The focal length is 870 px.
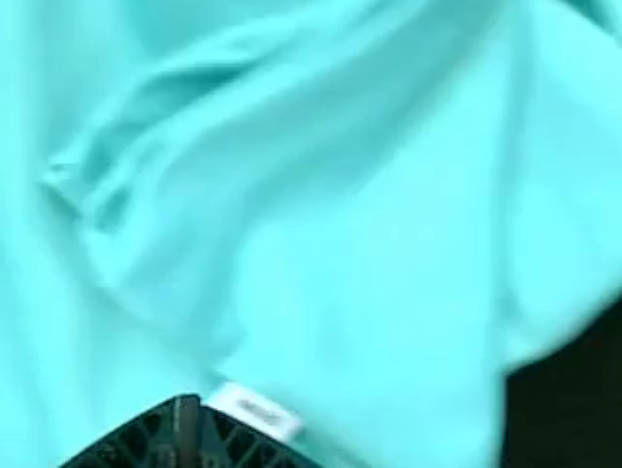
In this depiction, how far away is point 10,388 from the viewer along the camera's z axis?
19.6cm

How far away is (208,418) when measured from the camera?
12.8 centimetres

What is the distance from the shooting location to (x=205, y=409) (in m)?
0.132

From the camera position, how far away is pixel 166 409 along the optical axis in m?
0.128
